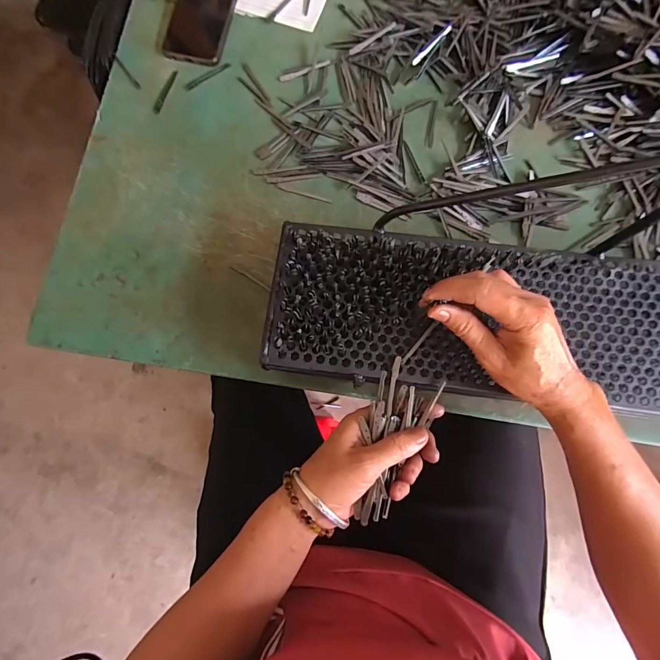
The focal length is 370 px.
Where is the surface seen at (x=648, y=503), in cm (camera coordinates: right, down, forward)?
(22.1, 12.1, 26.0)

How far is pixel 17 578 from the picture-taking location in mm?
968

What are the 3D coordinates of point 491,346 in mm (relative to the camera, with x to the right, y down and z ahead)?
(119, 12, 277)

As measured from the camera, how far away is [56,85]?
1243mm

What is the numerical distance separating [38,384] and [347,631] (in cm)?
109.8

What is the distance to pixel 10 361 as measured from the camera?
1021mm

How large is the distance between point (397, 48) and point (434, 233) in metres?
0.26

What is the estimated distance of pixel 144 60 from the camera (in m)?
0.49

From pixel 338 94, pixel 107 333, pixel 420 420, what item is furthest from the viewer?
pixel 338 94

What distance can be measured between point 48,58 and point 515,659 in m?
1.85

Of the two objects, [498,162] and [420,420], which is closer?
[420,420]

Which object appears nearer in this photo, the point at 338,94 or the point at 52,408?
the point at 338,94

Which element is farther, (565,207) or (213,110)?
(213,110)

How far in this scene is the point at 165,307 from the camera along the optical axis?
0.42 metres

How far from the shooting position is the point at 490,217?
431 mm

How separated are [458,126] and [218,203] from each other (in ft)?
1.01

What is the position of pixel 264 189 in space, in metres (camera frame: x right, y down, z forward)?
(-0.079, -0.169, 0.452)

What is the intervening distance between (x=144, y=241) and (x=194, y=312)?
0.12 meters

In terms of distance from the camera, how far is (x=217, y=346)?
0.40m

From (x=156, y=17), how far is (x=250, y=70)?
15.6cm

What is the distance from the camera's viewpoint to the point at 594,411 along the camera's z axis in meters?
0.27

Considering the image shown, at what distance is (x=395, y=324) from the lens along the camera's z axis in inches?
13.62

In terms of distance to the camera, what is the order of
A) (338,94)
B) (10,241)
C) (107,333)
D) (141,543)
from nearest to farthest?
(107,333), (338,94), (141,543), (10,241)
